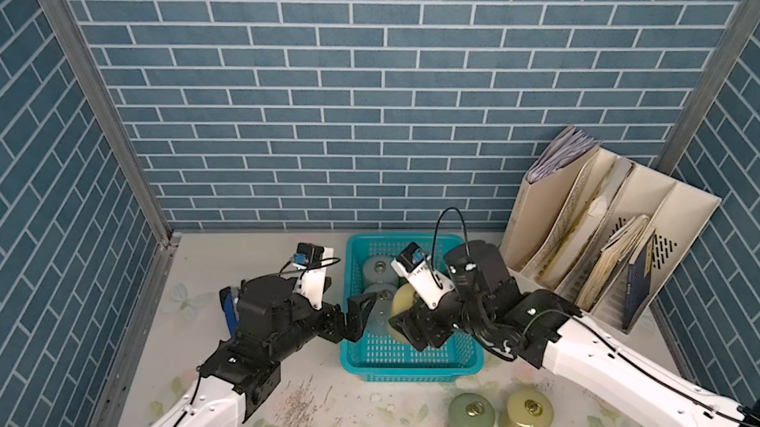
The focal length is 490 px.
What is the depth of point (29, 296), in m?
0.790
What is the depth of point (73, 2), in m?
0.848
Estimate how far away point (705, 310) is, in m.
0.991
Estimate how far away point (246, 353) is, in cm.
63.3
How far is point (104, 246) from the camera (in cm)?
101.0
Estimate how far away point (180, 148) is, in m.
1.084
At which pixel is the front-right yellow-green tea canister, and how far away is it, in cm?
(525, 418), 83.9 cm
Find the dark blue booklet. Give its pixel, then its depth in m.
(638, 288), 0.978 m
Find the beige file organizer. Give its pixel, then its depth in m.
(606, 227), 1.097 m
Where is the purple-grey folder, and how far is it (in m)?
(573, 143), 0.991 m
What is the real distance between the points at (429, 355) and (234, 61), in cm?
69.6
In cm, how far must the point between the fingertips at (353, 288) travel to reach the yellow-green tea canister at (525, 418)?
37.3
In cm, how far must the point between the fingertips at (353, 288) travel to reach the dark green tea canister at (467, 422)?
30.7
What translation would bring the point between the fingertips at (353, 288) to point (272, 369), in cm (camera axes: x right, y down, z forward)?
-9.4, 9.8, -17.9
